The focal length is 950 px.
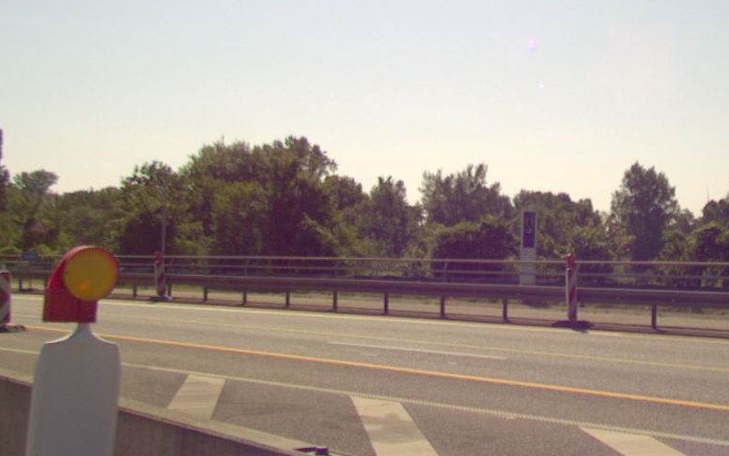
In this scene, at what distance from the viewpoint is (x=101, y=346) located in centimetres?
1799

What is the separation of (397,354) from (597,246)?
12.0 meters

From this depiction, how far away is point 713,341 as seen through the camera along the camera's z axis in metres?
16.2

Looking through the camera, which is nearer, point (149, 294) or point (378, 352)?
point (378, 352)

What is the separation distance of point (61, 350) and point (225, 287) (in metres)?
11.8

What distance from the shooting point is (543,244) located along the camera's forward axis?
27281 mm

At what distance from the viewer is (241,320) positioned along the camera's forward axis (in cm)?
2315

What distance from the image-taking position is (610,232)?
26.3 meters

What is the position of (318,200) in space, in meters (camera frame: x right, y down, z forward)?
(-1.60, -1.00, 36.72)

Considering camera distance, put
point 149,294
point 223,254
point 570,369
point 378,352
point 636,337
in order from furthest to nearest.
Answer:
point 223,254
point 149,294
point 636,337
point 378,352
point 570,369

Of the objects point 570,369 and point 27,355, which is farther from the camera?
point 27,355

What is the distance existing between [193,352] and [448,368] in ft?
16.6

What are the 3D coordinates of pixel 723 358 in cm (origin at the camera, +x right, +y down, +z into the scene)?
(549, 197, 1383)

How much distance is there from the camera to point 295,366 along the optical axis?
14.5 meters

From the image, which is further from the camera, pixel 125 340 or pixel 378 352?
pixel 125 340

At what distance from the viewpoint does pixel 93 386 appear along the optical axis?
13.1 meters

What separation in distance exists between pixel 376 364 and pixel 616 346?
14.5 feet

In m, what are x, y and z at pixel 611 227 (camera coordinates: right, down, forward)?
(7.22, -0.01, 26.97)

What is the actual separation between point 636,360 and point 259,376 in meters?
5.52

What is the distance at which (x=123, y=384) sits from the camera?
13.1 metres

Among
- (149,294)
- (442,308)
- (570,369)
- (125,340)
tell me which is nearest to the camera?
(570,369)

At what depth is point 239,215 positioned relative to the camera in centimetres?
3596

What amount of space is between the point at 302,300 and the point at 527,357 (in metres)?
15.8
